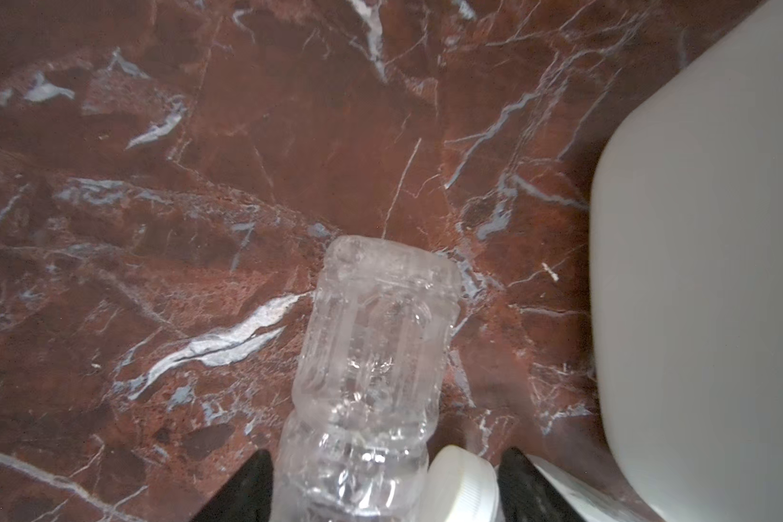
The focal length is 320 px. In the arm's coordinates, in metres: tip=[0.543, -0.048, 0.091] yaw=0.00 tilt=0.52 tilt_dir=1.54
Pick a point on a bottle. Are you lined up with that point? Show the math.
Bottle: pixel (345, 470)
Where the gripper would land: (382, 440)
Offset right in the image ≈ -0.013 m
Offset up in the image ≈ -0.009 m
Image right, in the arm's axes = (cos(yaw), sin(yaw)) = (cos(0.00), sin(0.00)) = (1.000, 0.000)
Image up, in the arm's axes = (-sin(yaw), cos(yaw)) = (0.000, 1.000)
Move = offset right × image right + offset up × image up = -0.013 × (1.000, 0.000) + (-0.009) × (0.000, 1.000) = (-0.013, -0.009) m
New position = tip + move = (0.543, -0.048) + (-0.013, -0.009) = (0.530, -0.057) m
Length of the move = √((-0.013)² + (-0.009)²) = 0.016 m
Lined up (within 0.02 m)? 0.016 < 0.02, so yes
